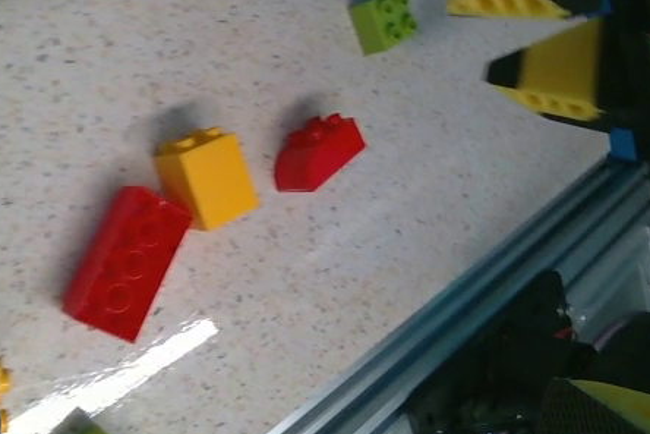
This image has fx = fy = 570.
Taking horizontal pixel position as a number rising toward the right, does the red lego at (120, 274) score higher than the green brick at (384, 22)?
no
Suppose the robot picks up the green brick at (384, 22), then the red lego at (120, 274). Which way does its hand move between the picks, right or left?
left
With pixel rows counted downward from the top edge, which has the larger row number, the green brick at (384, 22) or the yellow brick at (202, 169)?
the yellow brick
If you cropped rows off the bottom of the photo one at a time, which of the red lego at (120, 274) or the green brick at (384, 22) would disappear first?
the red lego
